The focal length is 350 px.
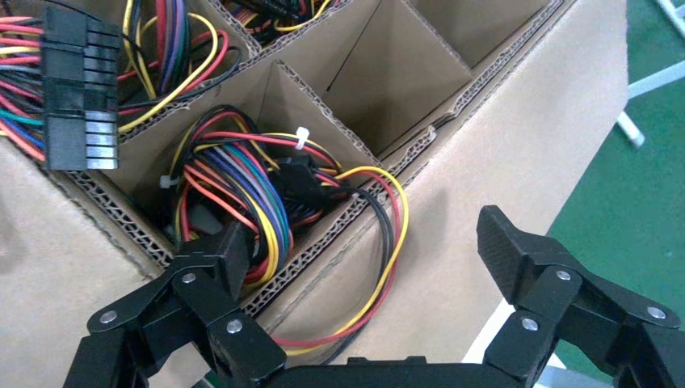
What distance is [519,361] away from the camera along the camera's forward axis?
7.5cm

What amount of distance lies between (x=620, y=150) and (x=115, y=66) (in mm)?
1984

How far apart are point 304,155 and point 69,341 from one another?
11.4 centimetres

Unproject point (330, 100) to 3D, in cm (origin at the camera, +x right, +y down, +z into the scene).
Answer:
(-1.1, -8.8, 31.7)

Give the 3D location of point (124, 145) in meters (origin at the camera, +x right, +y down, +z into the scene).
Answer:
(-0.084, -0.020, 0.134)

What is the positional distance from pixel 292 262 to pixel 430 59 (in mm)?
162

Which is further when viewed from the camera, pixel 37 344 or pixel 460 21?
pixel 460 21

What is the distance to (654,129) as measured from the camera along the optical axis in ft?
5.513

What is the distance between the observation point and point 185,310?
0.335ft

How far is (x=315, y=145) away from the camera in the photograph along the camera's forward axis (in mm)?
167

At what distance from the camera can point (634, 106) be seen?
167.0cm

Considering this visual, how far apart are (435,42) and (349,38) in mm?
58

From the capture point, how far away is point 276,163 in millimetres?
168

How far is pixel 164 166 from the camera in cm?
16.9

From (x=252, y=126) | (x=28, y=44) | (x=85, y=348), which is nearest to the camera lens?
(x=85, y=348)

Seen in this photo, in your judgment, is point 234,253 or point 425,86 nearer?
point 234,253

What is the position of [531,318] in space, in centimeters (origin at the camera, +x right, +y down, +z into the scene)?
(4.6, 3.0, 8.6)

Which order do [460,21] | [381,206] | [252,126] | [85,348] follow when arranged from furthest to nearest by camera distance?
[460,21]
[252,126]
[381,206]
[85,348]

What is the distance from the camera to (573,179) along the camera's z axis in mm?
274

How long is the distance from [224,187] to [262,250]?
3.2 cm

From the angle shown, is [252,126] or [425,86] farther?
[425,86]

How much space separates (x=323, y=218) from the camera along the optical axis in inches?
7.46

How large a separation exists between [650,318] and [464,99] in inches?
5.58
